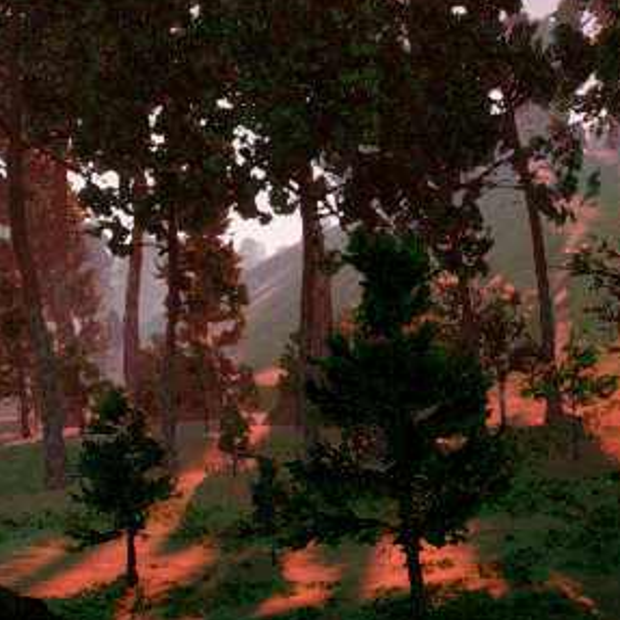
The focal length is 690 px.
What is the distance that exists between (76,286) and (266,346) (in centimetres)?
2039

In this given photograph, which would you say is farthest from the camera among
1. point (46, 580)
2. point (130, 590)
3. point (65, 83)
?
point (65, 83)

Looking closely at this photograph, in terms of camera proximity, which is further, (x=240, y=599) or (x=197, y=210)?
(x=197, y=210)

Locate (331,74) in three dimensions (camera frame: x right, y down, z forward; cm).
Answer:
(128, -1058, 3263)

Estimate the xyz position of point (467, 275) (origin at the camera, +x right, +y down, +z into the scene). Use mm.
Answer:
(7597, -1582, 32098)

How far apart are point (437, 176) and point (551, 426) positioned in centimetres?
1375

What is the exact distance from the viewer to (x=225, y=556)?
25.6 meters

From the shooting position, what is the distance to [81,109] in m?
37.4

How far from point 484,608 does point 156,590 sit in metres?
11.1

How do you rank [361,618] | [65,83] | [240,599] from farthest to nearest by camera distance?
[65,83], [240,599], [361,618]

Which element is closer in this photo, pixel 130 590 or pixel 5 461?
pixel 130 590

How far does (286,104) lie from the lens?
33.1m

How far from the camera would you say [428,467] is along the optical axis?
13.2m

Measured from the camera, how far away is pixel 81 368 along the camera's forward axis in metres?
48.1

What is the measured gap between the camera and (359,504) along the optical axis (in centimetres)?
2965

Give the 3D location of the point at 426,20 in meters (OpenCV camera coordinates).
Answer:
(6.31, -14.90, 36.43)

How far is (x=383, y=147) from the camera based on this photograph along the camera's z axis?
31.9 metres

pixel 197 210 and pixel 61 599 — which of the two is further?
pixel 197 210

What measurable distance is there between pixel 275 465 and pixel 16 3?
2927 centimetres

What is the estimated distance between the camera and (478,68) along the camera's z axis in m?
36.4

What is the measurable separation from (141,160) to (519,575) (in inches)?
1056

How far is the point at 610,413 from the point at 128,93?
27.8 meters

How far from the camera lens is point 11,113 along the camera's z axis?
1538 inches
